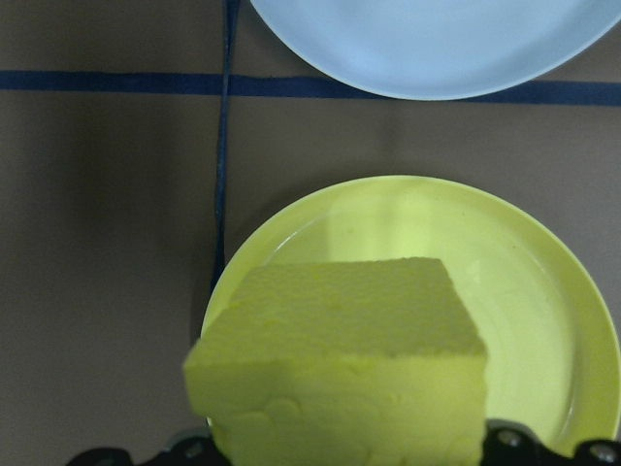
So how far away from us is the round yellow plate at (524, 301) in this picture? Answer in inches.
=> 8.5in.
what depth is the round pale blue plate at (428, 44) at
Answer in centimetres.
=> About 20.9cm from the camera.
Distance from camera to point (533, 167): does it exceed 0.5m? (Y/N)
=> N
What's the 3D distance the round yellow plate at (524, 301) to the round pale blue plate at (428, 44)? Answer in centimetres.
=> Close to 13.0cm.
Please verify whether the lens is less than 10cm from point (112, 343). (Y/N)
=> N
